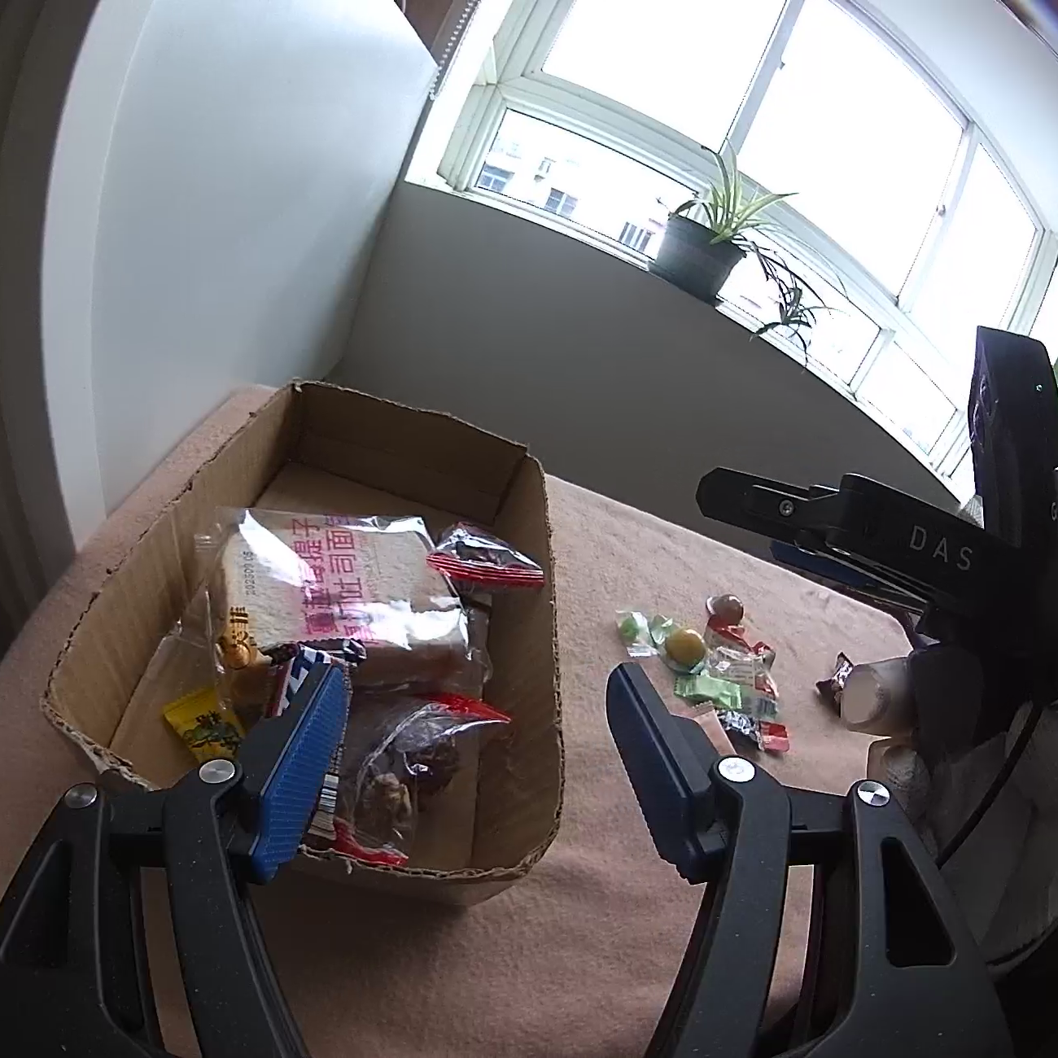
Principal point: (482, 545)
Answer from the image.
**Where in 3D space is the bagged bread slice, relative to the camera? Use the camera axes x right, y up, z backward and give the answer in centimeters.**
(-5.9, -2.0, -21.0)

**Where would the yellow packet be in the camera's coordinate system (x right, y up, z backward)? Give x, y, z in centimeters.**
(-10.8, -7.2, -16.5)

